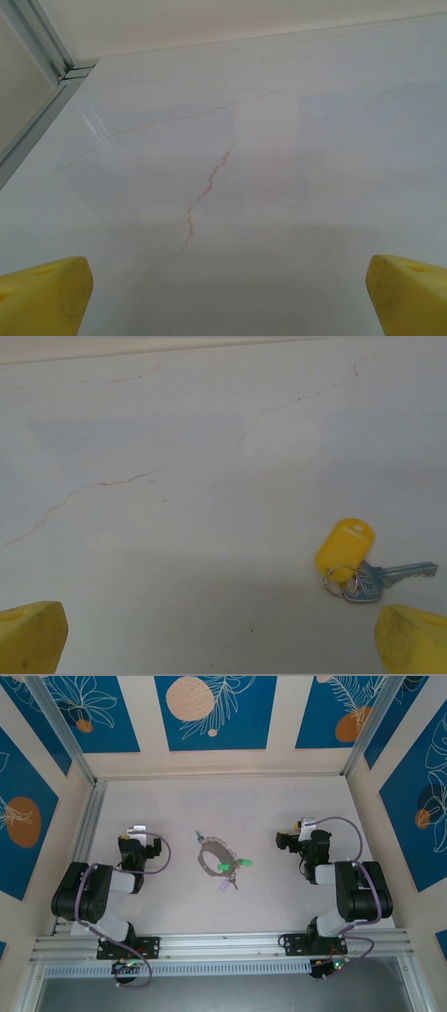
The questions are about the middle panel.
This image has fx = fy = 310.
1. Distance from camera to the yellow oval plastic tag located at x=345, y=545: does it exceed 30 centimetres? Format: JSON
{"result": false}
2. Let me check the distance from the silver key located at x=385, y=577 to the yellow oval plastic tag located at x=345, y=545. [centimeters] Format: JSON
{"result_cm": 2.6}
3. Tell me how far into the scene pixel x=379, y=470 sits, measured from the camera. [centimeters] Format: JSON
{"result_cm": 21.8}
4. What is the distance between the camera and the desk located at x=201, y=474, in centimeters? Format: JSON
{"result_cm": 23.9}
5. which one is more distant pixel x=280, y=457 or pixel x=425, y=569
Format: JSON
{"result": "pixel x=280, y=457"}
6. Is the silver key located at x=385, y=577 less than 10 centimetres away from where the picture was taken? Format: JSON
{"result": false}
